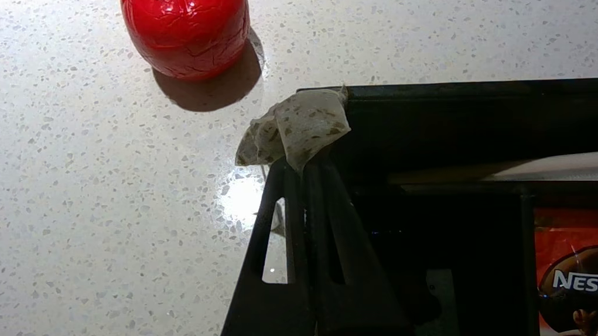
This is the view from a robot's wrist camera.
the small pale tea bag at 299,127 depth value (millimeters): 112
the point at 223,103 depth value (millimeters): 241
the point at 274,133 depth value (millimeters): 121
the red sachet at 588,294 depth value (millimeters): 159
